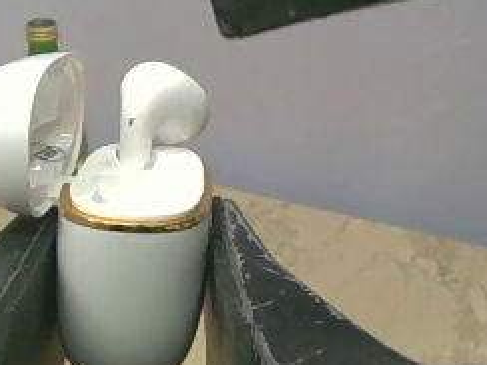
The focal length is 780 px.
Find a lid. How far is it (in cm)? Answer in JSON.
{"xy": [18, 128], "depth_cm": 11.0}
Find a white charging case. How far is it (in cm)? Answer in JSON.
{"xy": [134, 224], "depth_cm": 10.5}
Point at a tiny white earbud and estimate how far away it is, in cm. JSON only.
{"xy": [160, 100], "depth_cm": 14.0}
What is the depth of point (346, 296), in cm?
61.6
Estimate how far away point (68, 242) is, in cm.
10.9
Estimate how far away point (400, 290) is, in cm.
62.4
